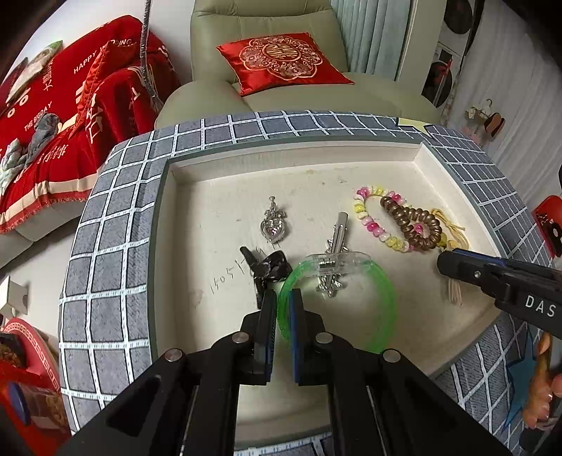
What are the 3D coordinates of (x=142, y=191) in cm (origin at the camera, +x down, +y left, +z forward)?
(-5.1, 14.9, 18.9)

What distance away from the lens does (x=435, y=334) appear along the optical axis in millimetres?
124

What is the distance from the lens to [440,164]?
194mm

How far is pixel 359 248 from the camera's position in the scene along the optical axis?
0.519 feet

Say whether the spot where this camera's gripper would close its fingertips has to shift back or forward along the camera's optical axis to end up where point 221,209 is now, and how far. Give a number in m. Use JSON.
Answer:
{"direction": "forward", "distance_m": 0.044}

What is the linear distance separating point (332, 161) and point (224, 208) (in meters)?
0.120

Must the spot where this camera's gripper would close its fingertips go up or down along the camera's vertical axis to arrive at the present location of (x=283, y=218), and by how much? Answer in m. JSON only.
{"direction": "up", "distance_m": 0.052}

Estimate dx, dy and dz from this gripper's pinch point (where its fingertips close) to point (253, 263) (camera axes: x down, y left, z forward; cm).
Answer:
(-2.0, 1.8, 0.2)

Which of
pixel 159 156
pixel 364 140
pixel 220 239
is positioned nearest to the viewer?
pixel 220 239

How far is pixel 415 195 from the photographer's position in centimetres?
19.9

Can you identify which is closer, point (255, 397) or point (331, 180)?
point (255, 397)

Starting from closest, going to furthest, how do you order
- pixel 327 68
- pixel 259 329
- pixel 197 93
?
pixel 259 329 < pixel 197 93 < pixel 327 68

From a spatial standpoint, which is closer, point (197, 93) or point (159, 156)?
point (159, 156)

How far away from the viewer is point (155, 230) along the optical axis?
5.03 inches

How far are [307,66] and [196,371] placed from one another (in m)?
0.851

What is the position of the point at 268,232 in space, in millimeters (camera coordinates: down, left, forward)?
(-5, 11, 155)

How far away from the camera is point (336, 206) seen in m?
0.180

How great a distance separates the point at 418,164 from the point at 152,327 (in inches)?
12.31

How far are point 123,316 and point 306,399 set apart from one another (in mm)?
142

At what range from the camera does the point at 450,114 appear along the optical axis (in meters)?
1.476

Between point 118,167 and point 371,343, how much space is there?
1.069 feet

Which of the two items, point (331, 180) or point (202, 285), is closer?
point (202, 285)

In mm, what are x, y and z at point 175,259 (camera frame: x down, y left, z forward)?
(14, 80, 146)

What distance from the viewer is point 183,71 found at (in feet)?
3.101

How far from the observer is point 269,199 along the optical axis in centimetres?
18.1

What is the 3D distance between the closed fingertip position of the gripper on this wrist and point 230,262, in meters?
0.045

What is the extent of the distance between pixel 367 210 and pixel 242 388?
0.548ft
